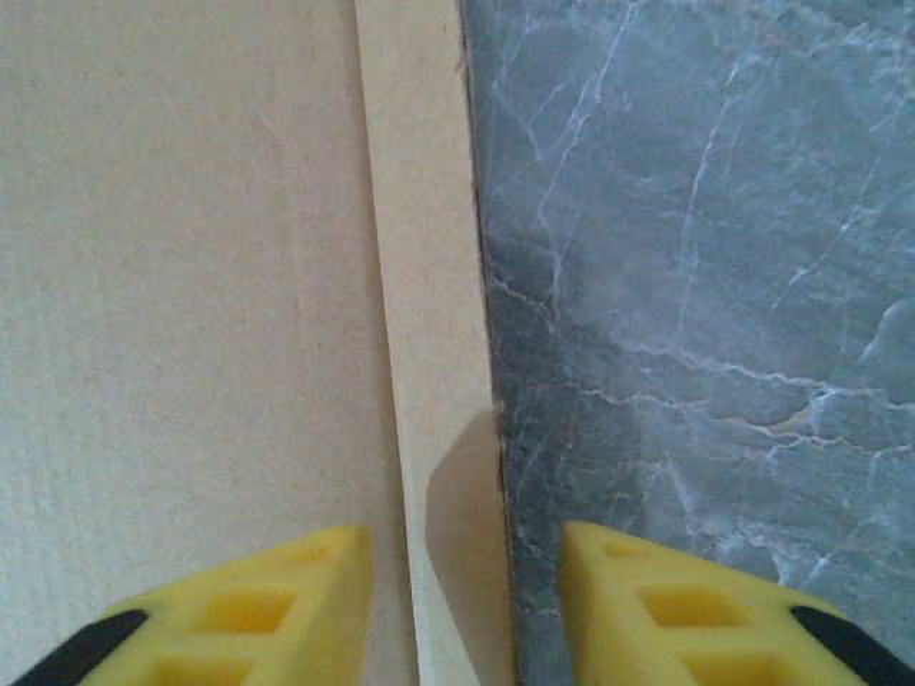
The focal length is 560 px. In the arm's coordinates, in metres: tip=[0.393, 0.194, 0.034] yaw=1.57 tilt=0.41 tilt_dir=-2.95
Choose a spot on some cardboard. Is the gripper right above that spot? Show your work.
Cardboard: pixel (198, 418)
Spot straight below the gripper: (467, 537)
Gap right in the picture ≈ -0.054 m
Gap up in the picture ≈ 0.018 m
Picture right, in the arm's axes = (cos(yaw), sin(yaw)) = (cos(1.57), sin(1.57)) = (0.001, 1.000)
Picture up, in the arm's axes = (-sin(yaw), cos(yaw)) = (-1.000, 0.001)
Move = gap right * picture right + gap up * picture up = -0.054 * (0.001, 1.000) + 0.018 * (-1.000, 0.001) = (-0.018, -0.054) m
New position = tip + move = (0.393, 0.194) + (-0.018, -0.054) = (0.375, 0.140) m
Distance to move = sqrt((-0.018)^2 + (-0.054)^2) = 0.057 m
Lined up (within 0.02 m)? 0.057 >= 0.02, so no
